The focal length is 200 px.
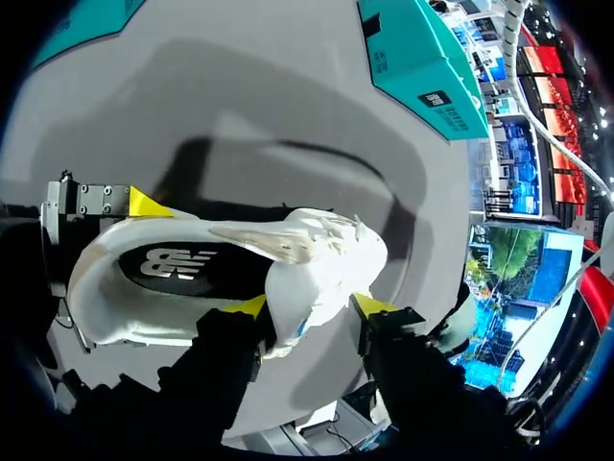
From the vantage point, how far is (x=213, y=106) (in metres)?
0.162

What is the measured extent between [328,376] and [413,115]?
532 millimetres

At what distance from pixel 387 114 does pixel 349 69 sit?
0.102 meters

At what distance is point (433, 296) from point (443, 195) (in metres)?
0.277

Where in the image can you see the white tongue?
[317,270]

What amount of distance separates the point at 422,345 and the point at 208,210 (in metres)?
0.189

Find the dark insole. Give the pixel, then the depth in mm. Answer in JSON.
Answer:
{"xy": [183, 264], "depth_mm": 127}

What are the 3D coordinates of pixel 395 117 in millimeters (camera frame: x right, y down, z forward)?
(153, -189, 314)

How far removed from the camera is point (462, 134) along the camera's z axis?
1.300 ft

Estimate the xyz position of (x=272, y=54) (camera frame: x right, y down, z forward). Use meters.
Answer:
(-0.047, -0.206, 0.185)

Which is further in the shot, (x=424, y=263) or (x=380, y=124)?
(x=424, y=263)

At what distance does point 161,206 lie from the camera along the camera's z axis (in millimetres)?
115

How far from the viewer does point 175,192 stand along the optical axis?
0.504 feet

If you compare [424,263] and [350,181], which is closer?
[350,181]

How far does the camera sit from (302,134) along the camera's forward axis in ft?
0.719

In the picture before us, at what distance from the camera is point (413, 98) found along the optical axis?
11.60 inches

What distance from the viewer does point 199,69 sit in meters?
0.145

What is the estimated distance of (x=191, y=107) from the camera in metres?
0.150

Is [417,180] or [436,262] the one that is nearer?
[417,180]
